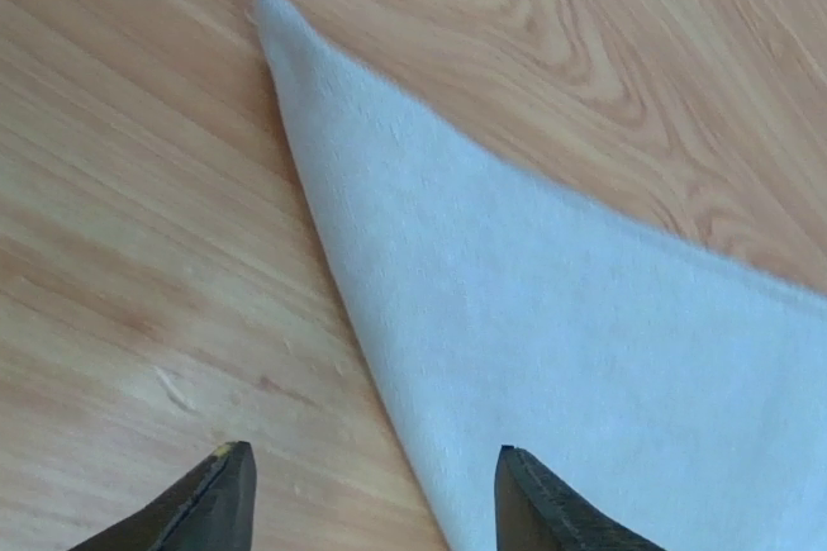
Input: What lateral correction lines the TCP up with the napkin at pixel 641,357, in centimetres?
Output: About 9.5 cm right.
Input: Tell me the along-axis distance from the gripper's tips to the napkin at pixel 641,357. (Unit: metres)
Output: Estimated 0.111 m.
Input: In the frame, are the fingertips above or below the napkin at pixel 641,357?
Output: The fingertips appear below the napkin at pixel 641,357 in the frame.
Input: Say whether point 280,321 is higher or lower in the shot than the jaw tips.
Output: Point 280,321 is higher in the shot.
